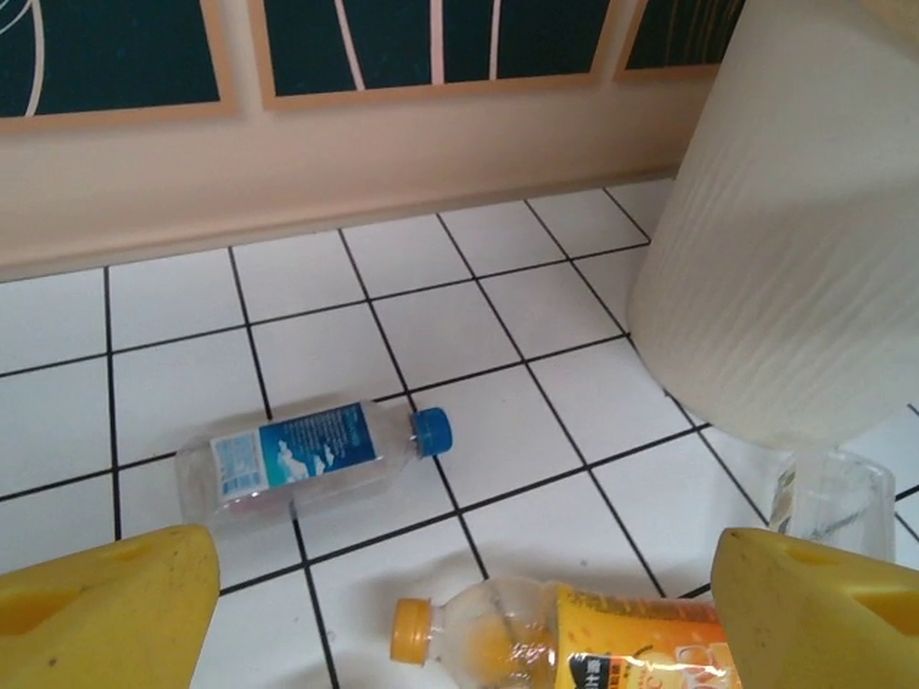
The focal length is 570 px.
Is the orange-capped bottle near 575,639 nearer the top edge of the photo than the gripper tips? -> No.
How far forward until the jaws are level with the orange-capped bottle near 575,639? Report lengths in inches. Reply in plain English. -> The along-axis distance from the fingertips to the orange-capped bottle near 575,639 works out to 4.4 in.
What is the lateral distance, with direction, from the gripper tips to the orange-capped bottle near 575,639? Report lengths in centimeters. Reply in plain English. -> The sideways correction needed to align the end effector with the orange-capped bottle near 575,639 is 5.5 cm right.
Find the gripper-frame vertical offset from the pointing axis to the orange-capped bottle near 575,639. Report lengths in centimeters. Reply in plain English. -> For the arm to point straight at the orange-capped bottle near 575,639, its up/down shift in the end effector's frame is 17.3 cm down.
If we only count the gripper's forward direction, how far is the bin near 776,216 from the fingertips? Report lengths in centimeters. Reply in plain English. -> Along the gripper's pointing direction, the bin near 776,216 lies ahead of the fingertips by 24.9 cm.
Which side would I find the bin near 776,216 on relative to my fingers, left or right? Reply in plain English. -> To reach the bin near 776,216, the hand has to go right.
